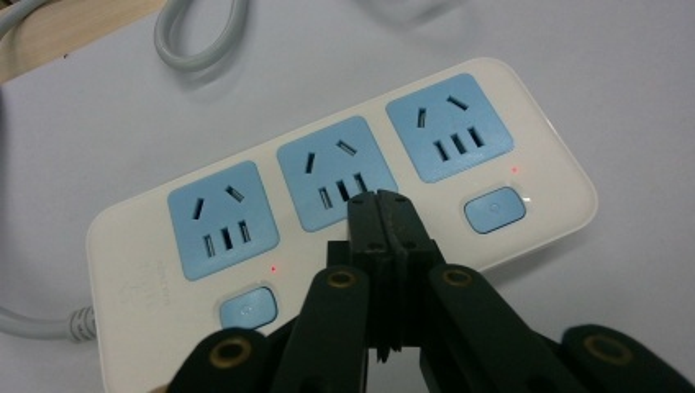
how much further is the spot at pixel (653, 22) than the white power strip at pixel (548, 154) from the cam
A) 7 cm B) 5 cm
B
So how far away from us is the spot at pixel (410, 354) in this picture?
A) 12 cm B) 19 cm C) 8 cm
A
From where the camera is, is the spot at pixel (292, 176) the more distant one compared to the spot at pixel (30, 190)?
A) Yes B) No
B
How far is the spot at pixel (69, 210) from where the picture was taken?
A) 100 cm B) 55 cm C) 30 cm D) 17 cm
D
Compute the depth of the spot at pixel (594, 226) in camera coordinates.
A) 31 cm B) 14 cm C) 21 cm
B
Give the depth of the spot at pixel (249, 164) relative to the camera.
A) 13 cm B) 24 cm
A
Length of the straight line joining the spot at pixel (653, 22) and the white power strip at pixel (548, 154)?
A) 5 cm B) 11 cm C) 23 cm
B
